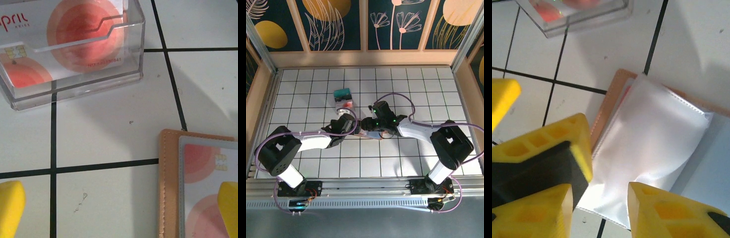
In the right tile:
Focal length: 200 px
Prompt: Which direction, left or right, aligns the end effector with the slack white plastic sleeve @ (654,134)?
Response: right

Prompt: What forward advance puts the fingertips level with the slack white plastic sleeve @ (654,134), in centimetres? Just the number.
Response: 6.1

